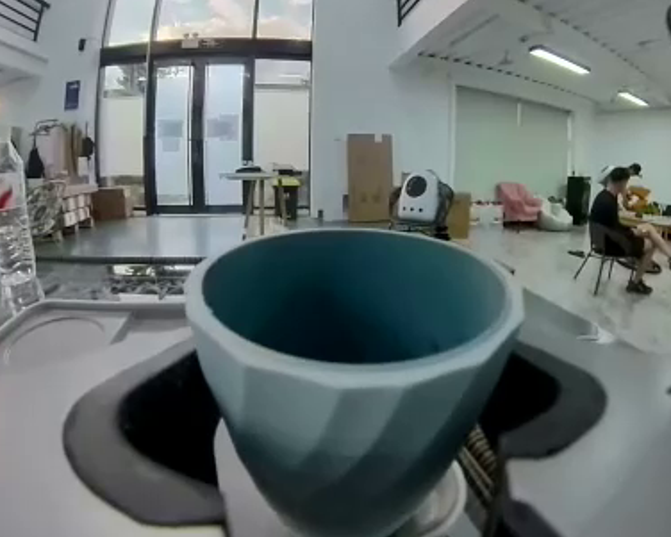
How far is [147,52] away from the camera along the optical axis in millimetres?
2565

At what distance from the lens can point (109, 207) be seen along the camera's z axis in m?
3.063

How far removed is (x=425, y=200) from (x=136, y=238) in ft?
9.494

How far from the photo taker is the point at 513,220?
4.458 metres

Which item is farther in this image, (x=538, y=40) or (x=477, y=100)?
(x=477, y=100)

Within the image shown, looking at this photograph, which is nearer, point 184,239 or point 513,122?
point 184,239

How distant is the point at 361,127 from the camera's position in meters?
3.367

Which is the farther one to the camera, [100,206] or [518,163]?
[518,163]

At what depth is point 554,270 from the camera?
8.374 feet

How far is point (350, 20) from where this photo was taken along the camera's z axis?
8.869ft

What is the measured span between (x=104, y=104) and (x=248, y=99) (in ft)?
7.440

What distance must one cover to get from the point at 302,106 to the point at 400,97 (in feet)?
4.816

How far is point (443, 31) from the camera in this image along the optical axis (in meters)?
2.081

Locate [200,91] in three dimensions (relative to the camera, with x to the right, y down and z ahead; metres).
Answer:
(-1.955, -2.396, 3.011)

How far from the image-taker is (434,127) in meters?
3.557

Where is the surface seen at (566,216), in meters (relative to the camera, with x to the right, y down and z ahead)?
(4.516, -0.754, 4.268)

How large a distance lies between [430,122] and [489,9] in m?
1.931
